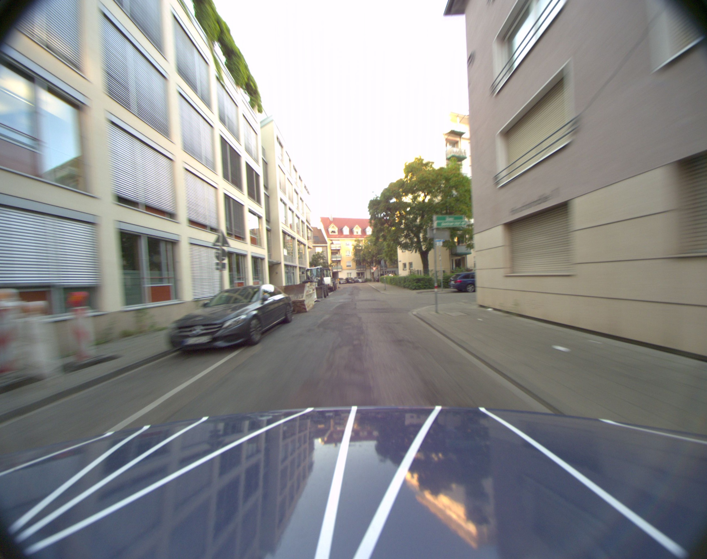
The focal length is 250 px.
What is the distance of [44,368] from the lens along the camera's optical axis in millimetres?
3868

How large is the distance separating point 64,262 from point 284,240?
19.3 m

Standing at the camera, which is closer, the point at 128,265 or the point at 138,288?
the point at 138,288

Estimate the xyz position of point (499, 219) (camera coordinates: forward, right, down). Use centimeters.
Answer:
(767, 447, -195)

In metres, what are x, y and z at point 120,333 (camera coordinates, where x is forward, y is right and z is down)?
(7.27, -6.87, 1.50)

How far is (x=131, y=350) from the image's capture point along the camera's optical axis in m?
6.40

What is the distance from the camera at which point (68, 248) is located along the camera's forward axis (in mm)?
6157

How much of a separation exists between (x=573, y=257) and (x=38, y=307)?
11970 millimetres

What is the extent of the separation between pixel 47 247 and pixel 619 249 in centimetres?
1171

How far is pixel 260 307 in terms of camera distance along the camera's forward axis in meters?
6.57

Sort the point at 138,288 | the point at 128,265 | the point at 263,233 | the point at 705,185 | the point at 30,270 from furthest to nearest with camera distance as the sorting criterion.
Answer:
the point at 263,233
the point at 128,265
the point at 138,288
the point at 30,270
the point at 705,185

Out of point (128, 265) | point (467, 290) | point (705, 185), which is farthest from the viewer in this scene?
point (467, 290)

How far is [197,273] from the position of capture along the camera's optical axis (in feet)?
36.3

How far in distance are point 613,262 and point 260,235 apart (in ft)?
63.1

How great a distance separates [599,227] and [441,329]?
150 inches

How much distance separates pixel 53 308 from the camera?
5805 mm

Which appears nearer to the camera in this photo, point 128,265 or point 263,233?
point 128,265

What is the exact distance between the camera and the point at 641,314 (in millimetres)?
3933

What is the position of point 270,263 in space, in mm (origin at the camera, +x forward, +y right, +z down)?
(21828, -7396, -1633)

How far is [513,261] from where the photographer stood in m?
7.53

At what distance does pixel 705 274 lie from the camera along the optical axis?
3.20 meters

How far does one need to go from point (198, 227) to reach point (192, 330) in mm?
8458

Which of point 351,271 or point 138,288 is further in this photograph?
point 351,271
